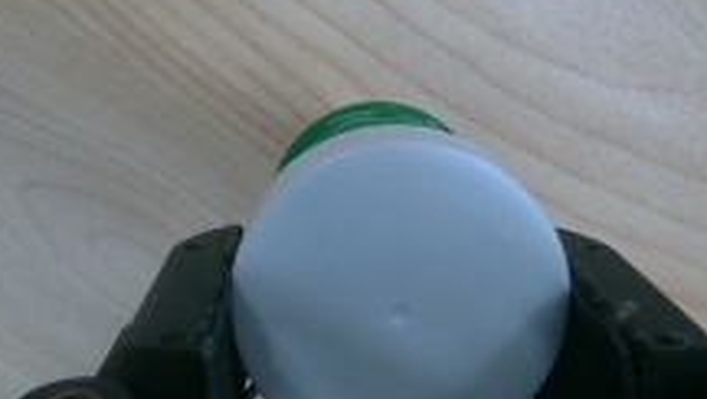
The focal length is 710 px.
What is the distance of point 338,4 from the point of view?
17.5 centimetres

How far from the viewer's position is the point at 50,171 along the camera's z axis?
18.2 centimetres

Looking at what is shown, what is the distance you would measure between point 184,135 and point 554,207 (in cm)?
9.7

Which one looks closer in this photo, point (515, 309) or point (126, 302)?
point (515, 309)

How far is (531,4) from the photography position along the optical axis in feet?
0.577

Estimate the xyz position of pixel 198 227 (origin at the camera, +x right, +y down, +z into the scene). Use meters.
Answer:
(-0.041, 0.007, 0.185)

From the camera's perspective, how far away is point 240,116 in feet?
0.591

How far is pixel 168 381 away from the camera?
0.229ft

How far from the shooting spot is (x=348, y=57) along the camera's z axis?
0.583 feet

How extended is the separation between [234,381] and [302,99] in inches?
4.24

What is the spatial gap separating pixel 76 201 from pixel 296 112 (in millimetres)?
62

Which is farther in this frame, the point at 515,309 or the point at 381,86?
the point at 381,86

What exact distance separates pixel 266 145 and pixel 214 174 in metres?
0.016

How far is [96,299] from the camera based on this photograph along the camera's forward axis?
7.45 inches

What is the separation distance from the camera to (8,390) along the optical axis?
195 mm

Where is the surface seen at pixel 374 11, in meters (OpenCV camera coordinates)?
(0.005, -0.045, 0.176)

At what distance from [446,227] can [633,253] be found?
0.125 meters

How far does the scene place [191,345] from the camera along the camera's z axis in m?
0.070

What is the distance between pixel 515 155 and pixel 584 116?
0.063ft

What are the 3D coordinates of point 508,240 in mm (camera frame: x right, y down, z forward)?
(18, 5, 83)

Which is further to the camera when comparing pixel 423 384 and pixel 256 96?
pixel 256 96
